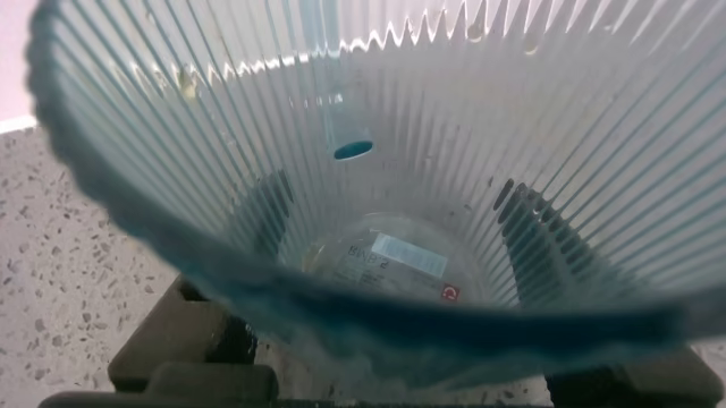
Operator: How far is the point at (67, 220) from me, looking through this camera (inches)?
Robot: 5.7
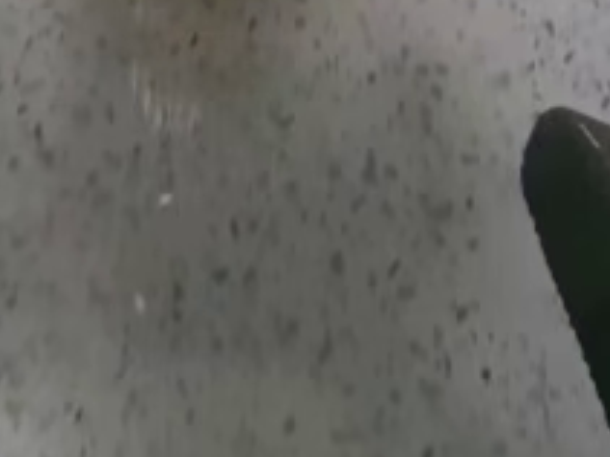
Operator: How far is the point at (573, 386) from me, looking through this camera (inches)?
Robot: 8.2
